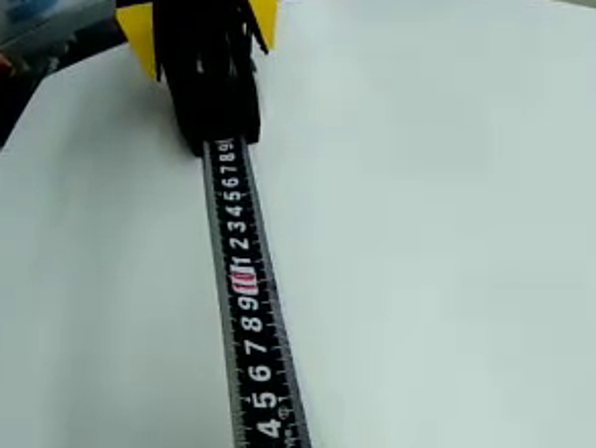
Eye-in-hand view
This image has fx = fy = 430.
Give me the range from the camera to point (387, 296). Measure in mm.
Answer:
162 millimetres
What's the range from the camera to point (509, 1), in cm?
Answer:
39.6 centimetres
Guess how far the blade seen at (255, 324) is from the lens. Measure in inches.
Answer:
5.9 inches
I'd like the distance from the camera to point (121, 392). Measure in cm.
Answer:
14.7 centimetres
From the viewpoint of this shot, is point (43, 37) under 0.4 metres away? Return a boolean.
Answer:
false
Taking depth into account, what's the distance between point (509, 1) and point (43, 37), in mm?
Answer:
874 millimetres
